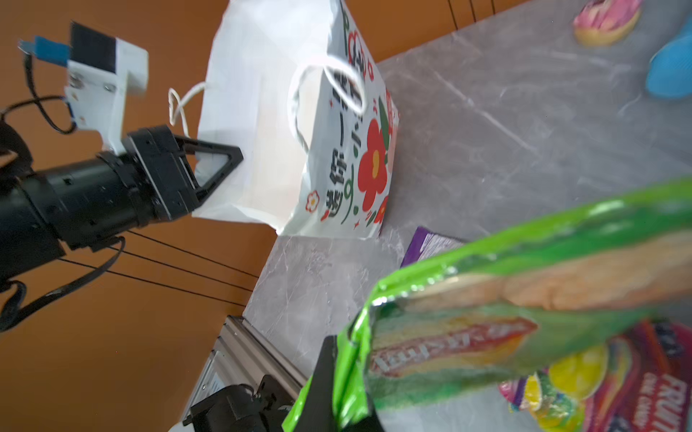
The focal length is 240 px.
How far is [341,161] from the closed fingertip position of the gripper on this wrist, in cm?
16.8

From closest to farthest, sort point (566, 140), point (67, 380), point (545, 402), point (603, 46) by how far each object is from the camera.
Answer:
point (545, 402), point (566, 140), point (603, 46), point (67, 380)

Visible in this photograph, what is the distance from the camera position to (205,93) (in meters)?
0.250

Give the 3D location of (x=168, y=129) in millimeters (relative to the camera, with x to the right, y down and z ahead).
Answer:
(-131, -58, 188)

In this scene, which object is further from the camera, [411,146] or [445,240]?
[411,146]

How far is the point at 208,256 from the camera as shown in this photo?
0.558 m

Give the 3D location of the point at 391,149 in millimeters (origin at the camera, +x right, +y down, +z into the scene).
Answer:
(77, -79, 347)

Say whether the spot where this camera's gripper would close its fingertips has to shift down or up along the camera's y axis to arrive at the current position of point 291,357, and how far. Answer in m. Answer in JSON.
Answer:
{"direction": "down", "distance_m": 0.194}

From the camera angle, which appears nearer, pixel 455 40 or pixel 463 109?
pixel 463 109

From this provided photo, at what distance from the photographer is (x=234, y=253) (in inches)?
23.52

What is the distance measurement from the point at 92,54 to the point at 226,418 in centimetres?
35.2

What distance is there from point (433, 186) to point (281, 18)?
0.300m

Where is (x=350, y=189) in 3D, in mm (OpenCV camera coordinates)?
(14, -20, 262)

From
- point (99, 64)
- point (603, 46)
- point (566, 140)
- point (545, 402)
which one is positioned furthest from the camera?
point (603, 46)

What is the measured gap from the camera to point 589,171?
0.913ft

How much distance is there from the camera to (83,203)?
16.6 cm

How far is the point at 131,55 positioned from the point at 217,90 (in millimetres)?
71

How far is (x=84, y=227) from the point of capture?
0.167 metres

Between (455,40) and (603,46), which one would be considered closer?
(603,46)

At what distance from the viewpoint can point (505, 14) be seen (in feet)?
1.519

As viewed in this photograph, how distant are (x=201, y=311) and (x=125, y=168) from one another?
0.474 metres

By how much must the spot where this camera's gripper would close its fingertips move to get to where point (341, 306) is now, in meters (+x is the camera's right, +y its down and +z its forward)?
(0.008, 0.102, 0.313)

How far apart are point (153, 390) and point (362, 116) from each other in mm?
657

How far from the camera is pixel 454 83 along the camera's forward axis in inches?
18.38

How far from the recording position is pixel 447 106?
452mm

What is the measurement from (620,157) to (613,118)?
0.052 metres

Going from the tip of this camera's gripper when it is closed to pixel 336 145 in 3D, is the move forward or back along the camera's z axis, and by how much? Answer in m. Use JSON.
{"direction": "forward", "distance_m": 0.124}
